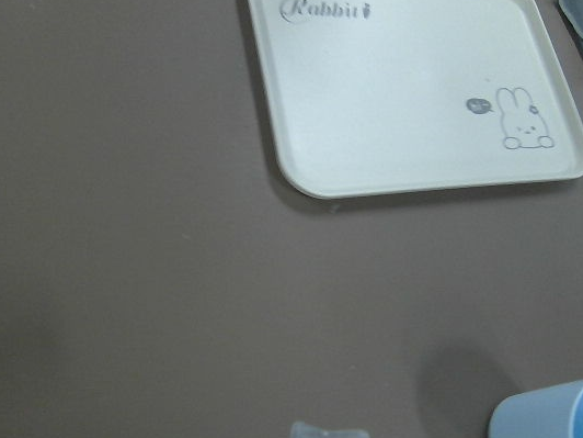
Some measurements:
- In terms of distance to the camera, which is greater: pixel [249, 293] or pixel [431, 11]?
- Pixel [431, 11]
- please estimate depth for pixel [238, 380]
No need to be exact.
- 31 centimeters
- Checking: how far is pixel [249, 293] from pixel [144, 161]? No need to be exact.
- 11 centimeters
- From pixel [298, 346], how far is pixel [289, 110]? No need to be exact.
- 18 centimeters
